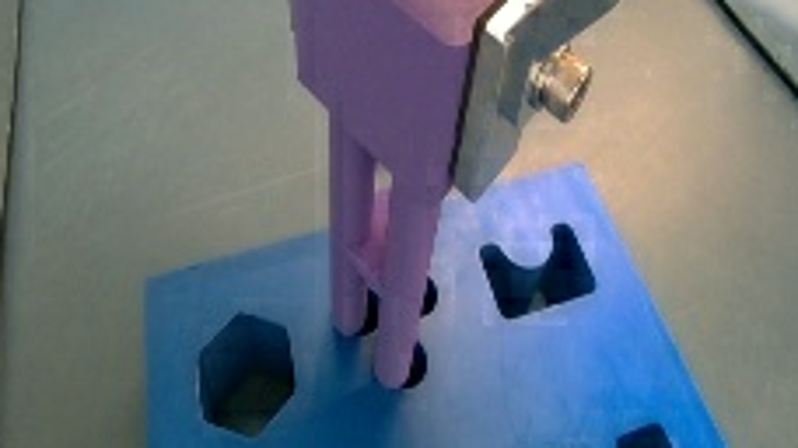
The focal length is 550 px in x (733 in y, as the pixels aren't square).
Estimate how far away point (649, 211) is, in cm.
34.1
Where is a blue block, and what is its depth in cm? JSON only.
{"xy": [554, 421], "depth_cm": 22.6}
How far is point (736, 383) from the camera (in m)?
0.29
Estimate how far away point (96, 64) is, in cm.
38.7
